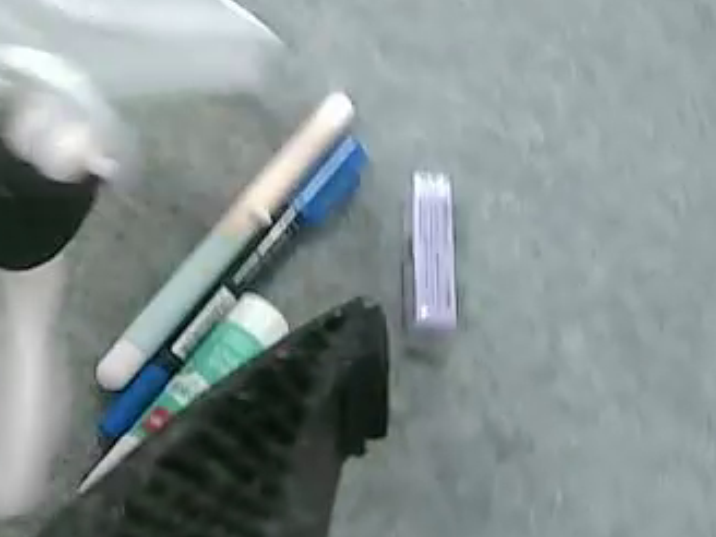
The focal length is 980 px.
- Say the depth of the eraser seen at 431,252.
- Around 35.2 cm.
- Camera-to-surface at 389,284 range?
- Around 35.9 cm.
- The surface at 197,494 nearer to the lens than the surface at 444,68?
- Yes.
